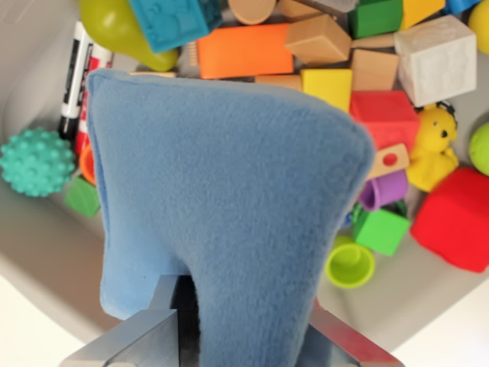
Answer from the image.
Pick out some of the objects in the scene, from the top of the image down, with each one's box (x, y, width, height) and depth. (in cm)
teal rubber block: [349, 0, 54, 38], 35.7 cm
white textured cube: [394, 15, 83, 92], 34.5 cm
wooden block: [285, 15, 66, 51], 34.2 cm
marker pen: [59, 21, 33, 119], 38.3 cm
orange block: [197, 24, 96, 55], 37.5 cm
marker pen: [75, 43, 39, 112], 38.7 cm
wooden block: [351, 50, 48, 41], 38.5 cm
wooden block: [301, 69, 51, 43], 36.6 cm
wooden block: [255, 75, 47, 16], 37.6 cm
red fabric cube: [350, 91, 70, 60], 36.1 cm
yellow bear figurine: [406, 102, 52, 90], 40.4 cm
teal spiky ball: [0, 128, 75, 68], 36.9 cm
wooden block: [366, 144, 44, 36], 38.2 cm
red fabric cube: [411, 167, 78, 105], 39.0 cm
purple cup: [359, 170, 49, 42], 38.7 cm
teal rubber block: [353, 209, 57, 47], 42.5 cm
lime green cup: [325, 236, 50, 52], 46.4 cm

